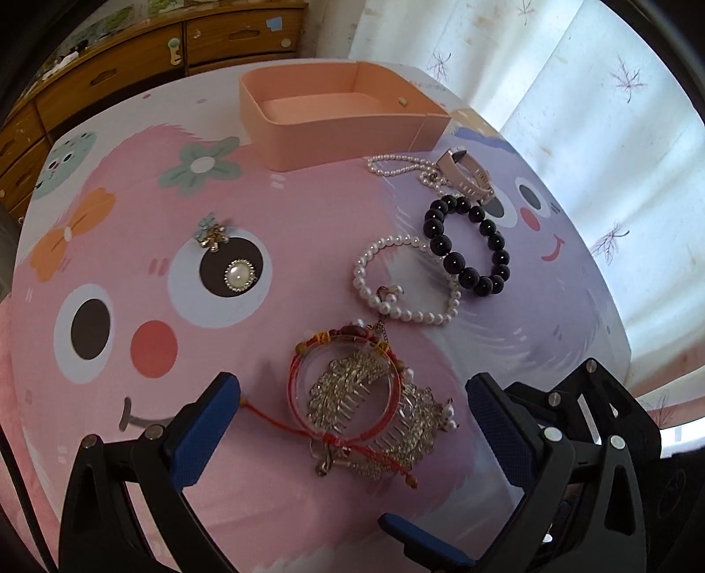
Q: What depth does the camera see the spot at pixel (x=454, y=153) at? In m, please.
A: 0.216
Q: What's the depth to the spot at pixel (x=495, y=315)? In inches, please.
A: 7.4
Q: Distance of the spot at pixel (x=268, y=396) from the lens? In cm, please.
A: 13.3
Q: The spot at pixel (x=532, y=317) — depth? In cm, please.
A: 19.8
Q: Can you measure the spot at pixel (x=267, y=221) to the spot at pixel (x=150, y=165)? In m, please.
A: 0.135
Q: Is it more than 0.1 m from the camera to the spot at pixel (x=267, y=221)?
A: yes
